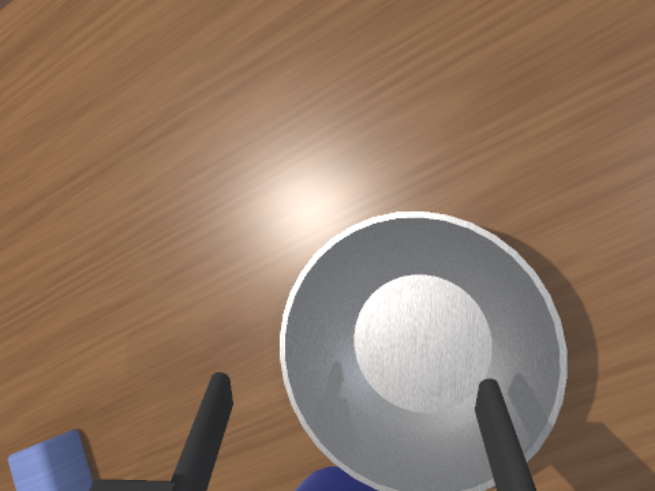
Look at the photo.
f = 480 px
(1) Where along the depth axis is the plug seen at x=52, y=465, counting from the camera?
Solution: The camera is 31.9 cm from the plug seen at x=52, y=465.
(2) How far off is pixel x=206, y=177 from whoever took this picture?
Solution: Close to 32.0 cm.
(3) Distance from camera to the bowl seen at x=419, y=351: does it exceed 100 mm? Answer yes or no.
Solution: yes
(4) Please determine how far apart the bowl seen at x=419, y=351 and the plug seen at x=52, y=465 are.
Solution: Close to 24.9 cm.
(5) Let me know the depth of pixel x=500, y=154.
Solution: The camera is 26.0 cm from pixel x=500, y=154.
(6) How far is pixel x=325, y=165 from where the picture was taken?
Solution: Close to 29.3 cm.
